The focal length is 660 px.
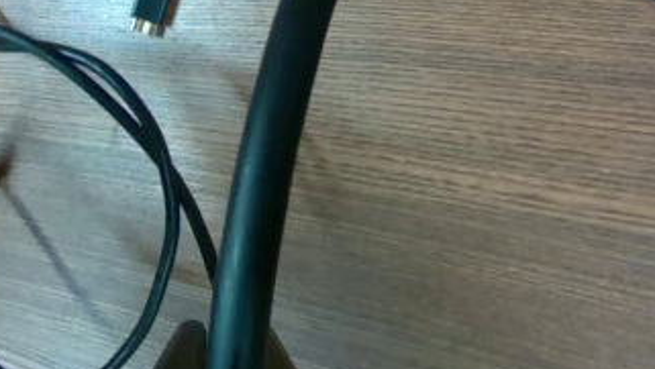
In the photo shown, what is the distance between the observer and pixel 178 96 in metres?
0.304

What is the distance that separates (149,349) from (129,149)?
99 millimetres

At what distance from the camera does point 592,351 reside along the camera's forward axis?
26.8cm

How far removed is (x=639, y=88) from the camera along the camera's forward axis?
252 millimetres

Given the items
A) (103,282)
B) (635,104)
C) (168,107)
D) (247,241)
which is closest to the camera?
(247,241)

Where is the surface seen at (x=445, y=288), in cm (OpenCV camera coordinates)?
(4.6, 4.1, 28.1)

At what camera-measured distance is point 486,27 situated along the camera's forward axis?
26.3 cm

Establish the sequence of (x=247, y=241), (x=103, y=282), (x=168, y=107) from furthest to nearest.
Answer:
(x=103, y=282), (x=168, y=107), (x=247, y=241)

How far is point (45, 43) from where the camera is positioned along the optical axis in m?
0.322

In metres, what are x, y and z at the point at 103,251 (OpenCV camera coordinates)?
(-0.113, 0.034, 0.327)

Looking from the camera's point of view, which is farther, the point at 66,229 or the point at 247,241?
the point at 66,229

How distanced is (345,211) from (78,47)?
15.8cm

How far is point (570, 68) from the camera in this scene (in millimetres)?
257

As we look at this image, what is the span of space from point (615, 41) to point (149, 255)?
0.219 metres

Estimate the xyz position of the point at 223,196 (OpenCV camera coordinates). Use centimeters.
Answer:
(-4.8, 0.5, 30.4)

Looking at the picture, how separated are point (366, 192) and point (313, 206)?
2.4cm

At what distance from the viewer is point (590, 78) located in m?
0.256

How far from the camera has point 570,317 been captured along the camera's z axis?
0.269 m

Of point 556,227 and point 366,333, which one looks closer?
point 556,227

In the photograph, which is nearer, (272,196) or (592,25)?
(272,196)

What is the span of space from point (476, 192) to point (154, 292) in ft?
0.490

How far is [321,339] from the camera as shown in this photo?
29.9 centimetres

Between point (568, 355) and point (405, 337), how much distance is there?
60 millimetres
